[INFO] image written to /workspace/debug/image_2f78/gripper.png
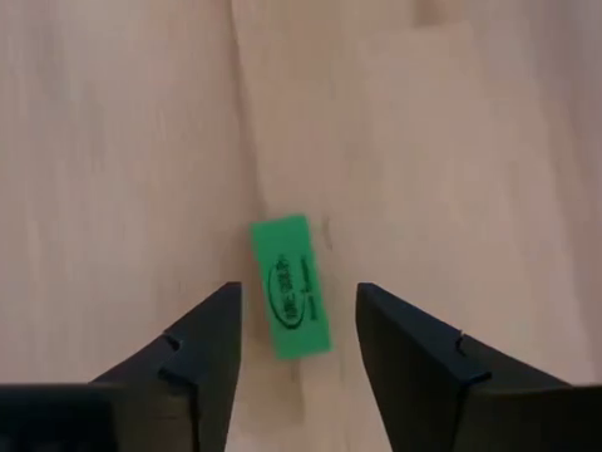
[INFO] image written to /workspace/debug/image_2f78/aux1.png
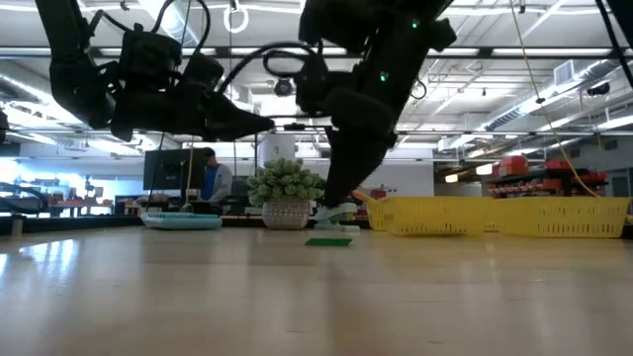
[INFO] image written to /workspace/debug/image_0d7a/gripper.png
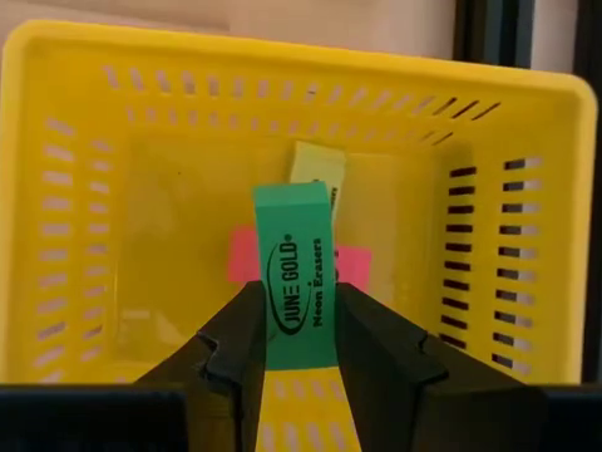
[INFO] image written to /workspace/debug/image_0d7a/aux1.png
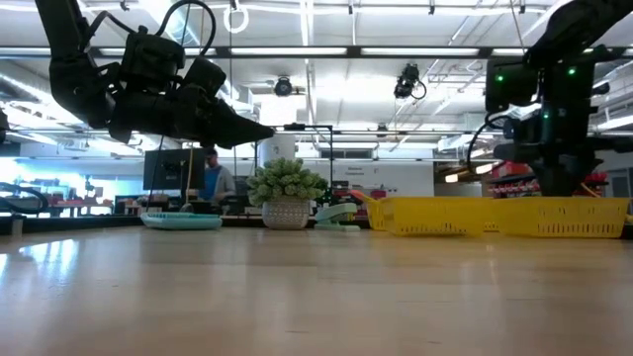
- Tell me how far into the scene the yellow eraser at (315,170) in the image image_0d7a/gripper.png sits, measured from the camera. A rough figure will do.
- about 15 cm
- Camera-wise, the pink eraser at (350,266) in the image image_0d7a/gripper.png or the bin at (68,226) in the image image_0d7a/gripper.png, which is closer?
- the bin
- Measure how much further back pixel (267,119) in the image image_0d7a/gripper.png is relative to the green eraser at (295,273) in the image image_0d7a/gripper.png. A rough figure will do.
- about 4 cm
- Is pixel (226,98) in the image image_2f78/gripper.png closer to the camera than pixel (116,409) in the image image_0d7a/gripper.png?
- nope
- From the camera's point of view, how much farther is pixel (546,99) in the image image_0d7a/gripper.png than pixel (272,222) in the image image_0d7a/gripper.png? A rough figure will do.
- about 2 cm
